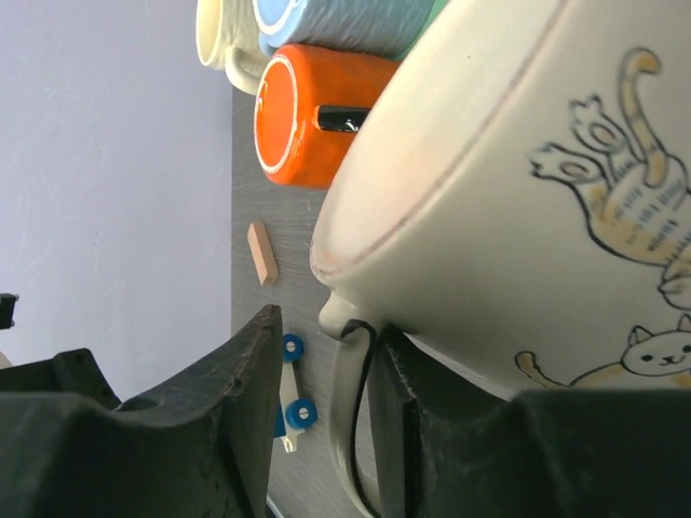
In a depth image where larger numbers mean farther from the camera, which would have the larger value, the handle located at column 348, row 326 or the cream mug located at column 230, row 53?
The cream mug
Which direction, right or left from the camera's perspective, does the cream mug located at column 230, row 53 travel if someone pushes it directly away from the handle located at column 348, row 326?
Left
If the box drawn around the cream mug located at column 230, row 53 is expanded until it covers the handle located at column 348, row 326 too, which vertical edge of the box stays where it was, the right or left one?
Left
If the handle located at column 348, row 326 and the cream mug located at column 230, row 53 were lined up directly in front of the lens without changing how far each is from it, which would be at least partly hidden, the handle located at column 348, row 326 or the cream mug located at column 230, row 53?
The cream mug
